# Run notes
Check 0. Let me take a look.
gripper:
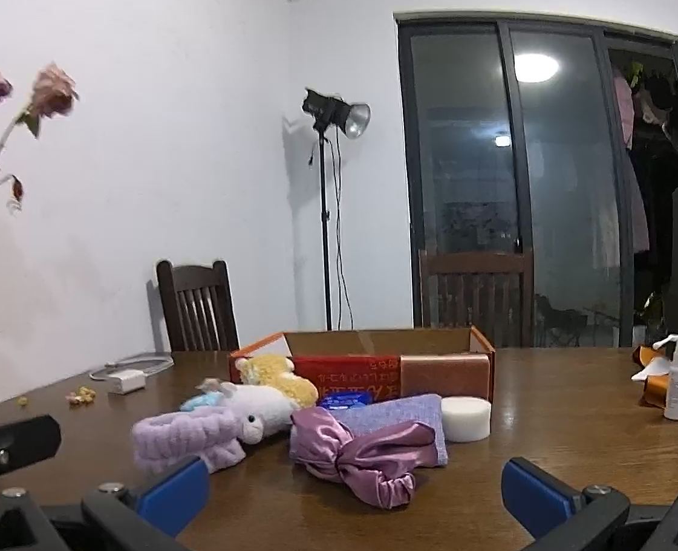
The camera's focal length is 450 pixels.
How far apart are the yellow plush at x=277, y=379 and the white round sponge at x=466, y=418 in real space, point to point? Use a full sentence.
The vector from the yellow plush at x=277, y=379 to the white round sponge at x=466, y=418 has a length of 7.8 inches.
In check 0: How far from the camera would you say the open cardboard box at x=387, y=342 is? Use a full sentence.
The distance from the camera to the open cardboard box at x=387, y=342 is 28.8 inches.
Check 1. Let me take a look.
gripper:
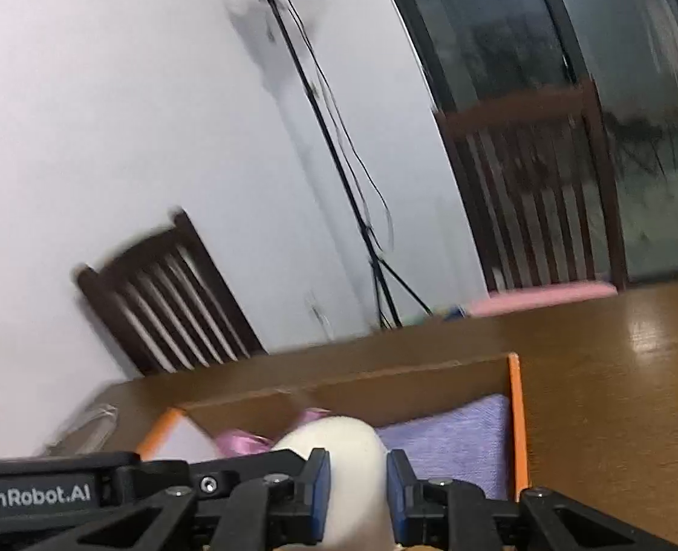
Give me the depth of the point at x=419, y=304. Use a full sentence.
The camera sees the point at x=419, y=304 at a depth of 75.7 inches.
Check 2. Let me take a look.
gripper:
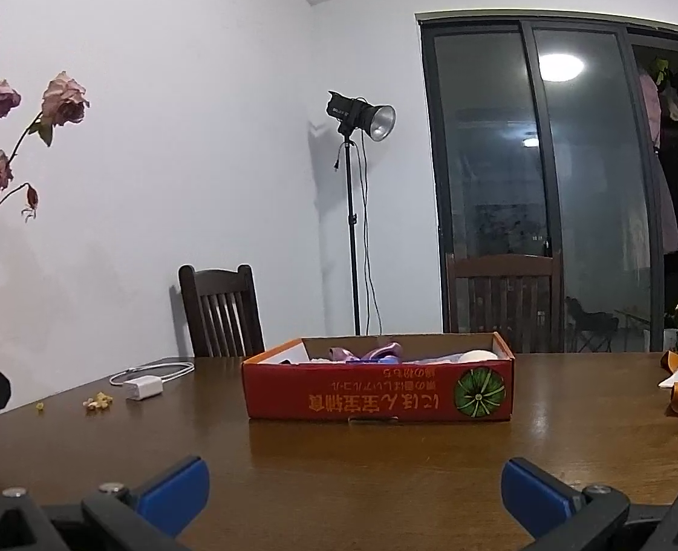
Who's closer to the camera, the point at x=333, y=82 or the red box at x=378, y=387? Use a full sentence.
Between the point at x=333, y=82 and the red box at x=378, y=387, the one closer to the camera is the red box at x=378, y=387.
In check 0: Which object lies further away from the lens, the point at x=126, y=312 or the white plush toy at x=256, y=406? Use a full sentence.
As for the point at x=126, y=312 and the white plush toy at x=256, y=406, the farther away is the point at x=126, y=312.
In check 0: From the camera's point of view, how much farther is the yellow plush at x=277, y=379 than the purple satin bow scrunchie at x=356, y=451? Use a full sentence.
Measured from the camera, the yellow plush at x=277, y=379 sits behind the purple satin bow scrunchie at x=356, y=451 by 6.2 inches.
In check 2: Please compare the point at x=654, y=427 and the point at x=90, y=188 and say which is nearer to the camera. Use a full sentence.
Checking the point at x=654, y=427 against the point at x=90, y=188, the one with less depth is the point at x=654, y=427.
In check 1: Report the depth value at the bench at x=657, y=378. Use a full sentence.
The distance between the lens and the bench at x=657, y=378 is 11.8 inches.
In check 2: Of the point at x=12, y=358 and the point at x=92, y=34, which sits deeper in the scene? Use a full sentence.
When the point at x=12, y=358 and the point at x=92, y=34 are compared by camera distance, the farther is the point at x=92, y=34.
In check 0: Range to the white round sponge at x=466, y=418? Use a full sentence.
The range from the camera to the white round sponge at x=466, y=418 is 15.9 inches.
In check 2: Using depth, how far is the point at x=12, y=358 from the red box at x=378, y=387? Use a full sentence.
The distance of the point at x=12, y=358 from the red box at x=378, y=387 is about 26.2 inches.
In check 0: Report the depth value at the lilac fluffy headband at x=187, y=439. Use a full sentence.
The camera's distance to the lilac fluffy headband at x=187, y=439 comes out to 13.4 inches.
